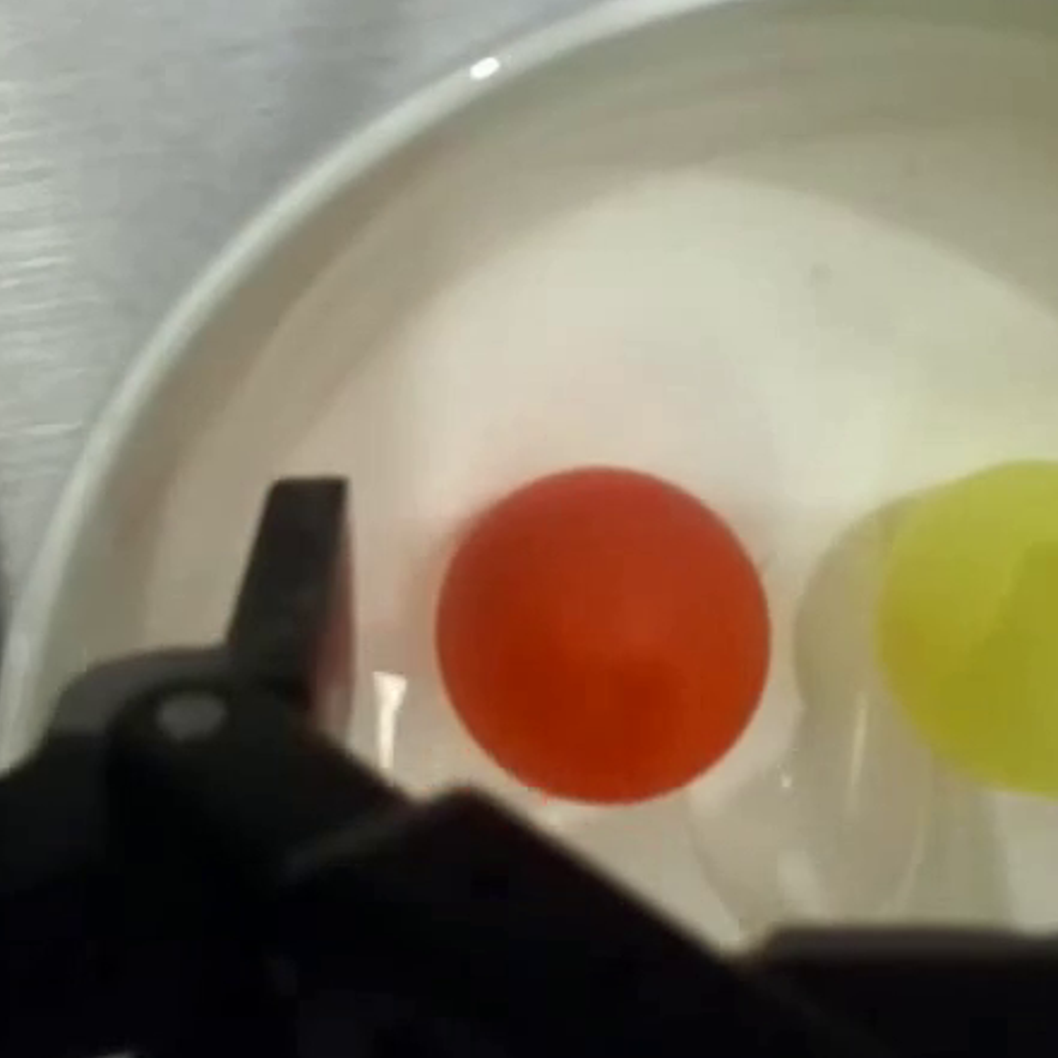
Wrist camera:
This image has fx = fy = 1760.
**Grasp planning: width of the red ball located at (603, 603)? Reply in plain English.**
The physical width of the red ball located at (603, 603) comes out to 39 mm.

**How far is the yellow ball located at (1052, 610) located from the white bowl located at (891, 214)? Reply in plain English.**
A string stretched from the yellow ball located at (1052, 610) to the white bowl located at (891, 214) would measure 50 mm.

